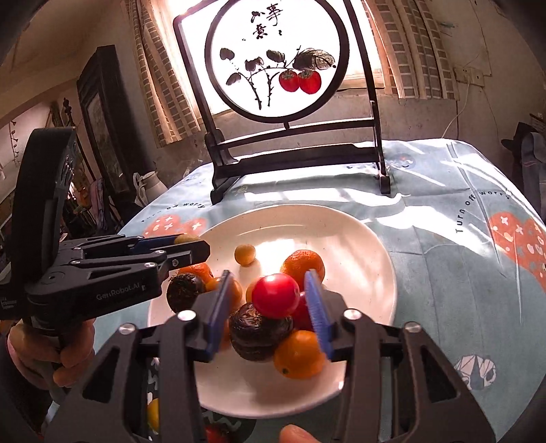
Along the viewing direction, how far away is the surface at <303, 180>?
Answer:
403 mm.
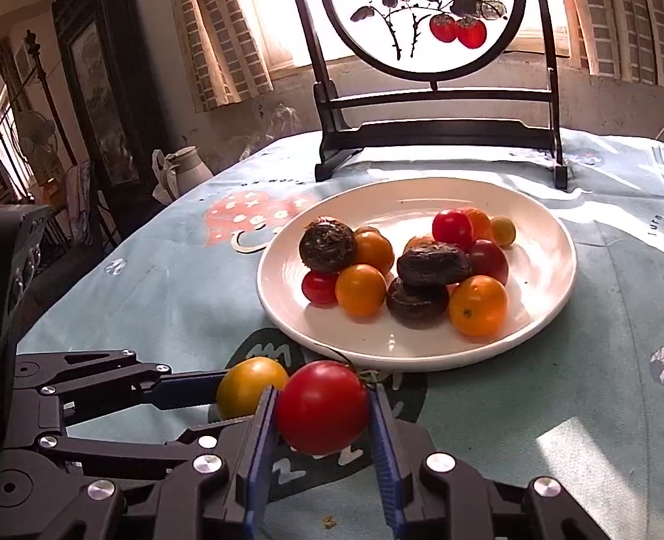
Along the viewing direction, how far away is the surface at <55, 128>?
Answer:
1584 mm.
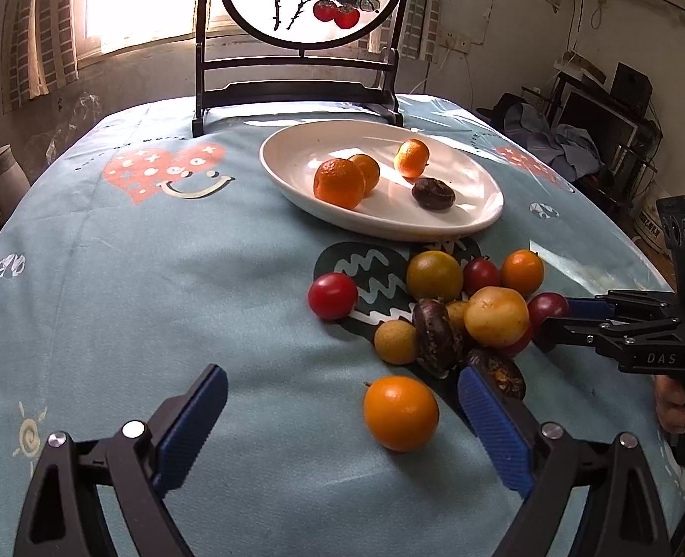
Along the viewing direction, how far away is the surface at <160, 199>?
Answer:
249 mm.
